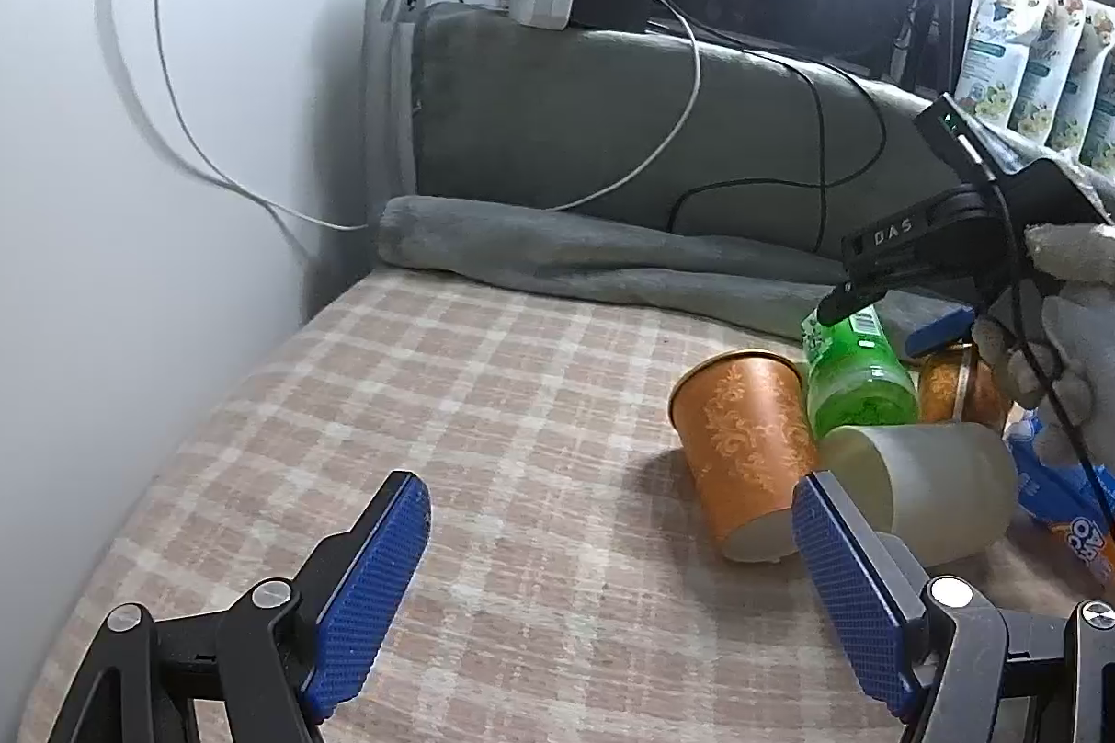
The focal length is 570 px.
Which way must the camera pan, left or right, for the orange patterned cup at <737, 415> to leave the frame without ever passing the middle?
left
After an up-down flip of the picture, where would the orange patterned cup at <737, 415> sit relative to the white cup at <926, 485>: left or right?
left
